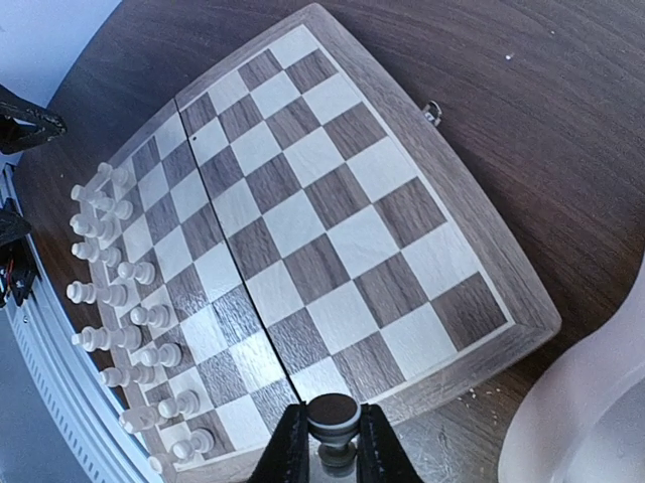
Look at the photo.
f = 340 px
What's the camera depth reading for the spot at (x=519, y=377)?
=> Roughly 16.4 centimetres from the viewpoint.
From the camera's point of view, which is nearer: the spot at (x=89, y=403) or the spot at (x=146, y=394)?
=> The nearer one is the spot at (x=146, y=394).
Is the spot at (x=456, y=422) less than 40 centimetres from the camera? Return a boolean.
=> true
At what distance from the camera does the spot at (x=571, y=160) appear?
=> Somewhere near 17.6 centimetres.
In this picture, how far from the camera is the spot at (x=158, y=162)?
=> That's 24.2 centimetres.
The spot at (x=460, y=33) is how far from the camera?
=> Its depth is about 21.5 centimetres.
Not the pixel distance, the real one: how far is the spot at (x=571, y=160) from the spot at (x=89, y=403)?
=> Just about 45.2 centimetres.
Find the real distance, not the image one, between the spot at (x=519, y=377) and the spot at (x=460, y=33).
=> roughly 24.2 centimetres
